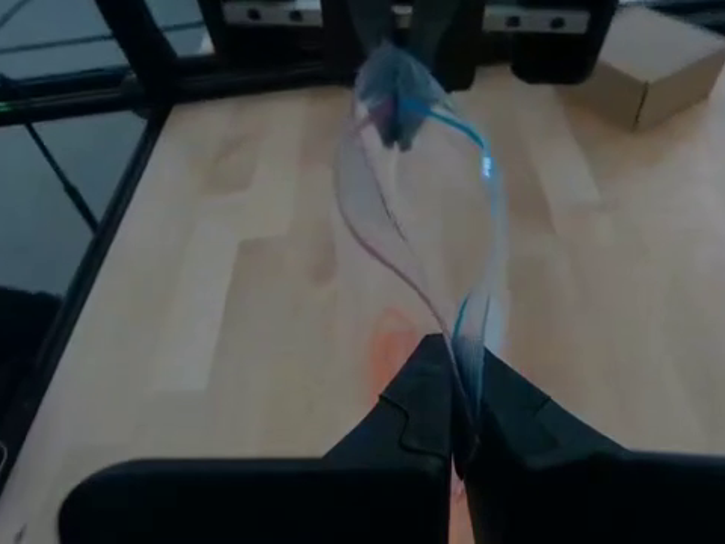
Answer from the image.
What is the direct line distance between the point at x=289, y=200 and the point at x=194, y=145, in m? ~0.151m
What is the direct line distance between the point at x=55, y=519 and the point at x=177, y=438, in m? ~0.077m
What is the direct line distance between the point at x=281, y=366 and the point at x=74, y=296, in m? ~0.196m
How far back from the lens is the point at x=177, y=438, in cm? ~31.6cm
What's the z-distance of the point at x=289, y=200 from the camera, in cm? ~44.5cm
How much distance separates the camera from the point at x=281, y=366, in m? ~0.336m
